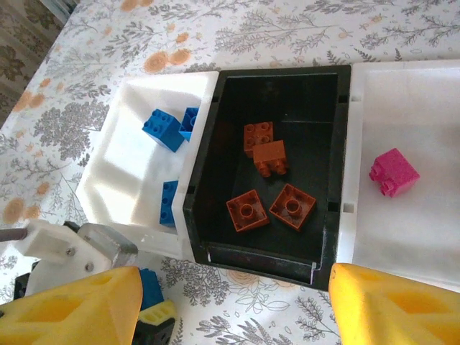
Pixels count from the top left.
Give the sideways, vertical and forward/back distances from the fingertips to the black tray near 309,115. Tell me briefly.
The fingertips need to go 82 mm to the right, 1 mm up and 223 mm forward.
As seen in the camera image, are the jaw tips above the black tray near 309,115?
No.
